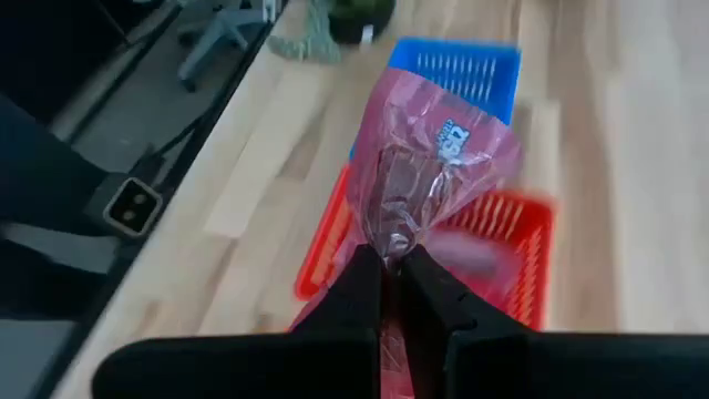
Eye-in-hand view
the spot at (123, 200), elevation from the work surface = 0.04 m
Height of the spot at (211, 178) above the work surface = 0.00 m
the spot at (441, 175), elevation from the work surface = 0.19 m
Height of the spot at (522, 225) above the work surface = 0.03 m
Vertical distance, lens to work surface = 0.28 m
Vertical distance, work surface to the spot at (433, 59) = 0.04 m
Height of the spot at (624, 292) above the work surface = 0.00 m
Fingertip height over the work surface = 0.18 m
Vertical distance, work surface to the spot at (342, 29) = 0.03 m
